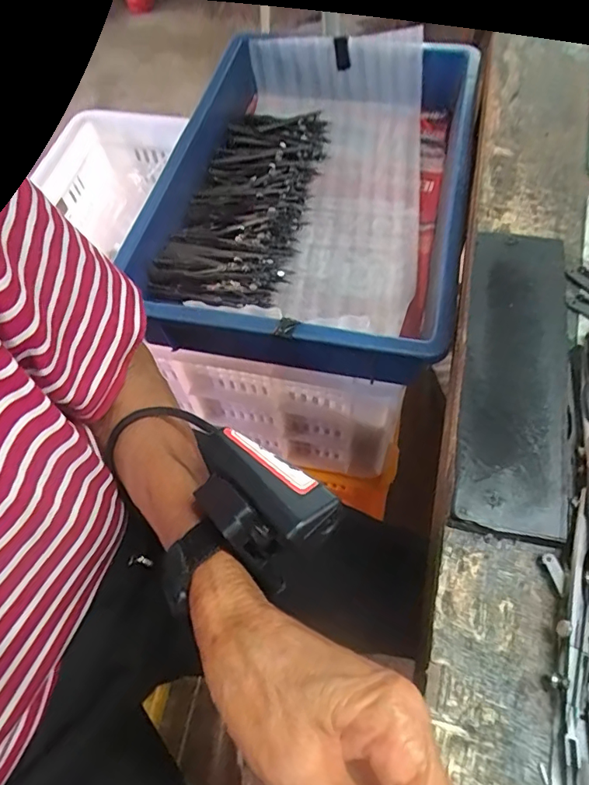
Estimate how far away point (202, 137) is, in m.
0.47
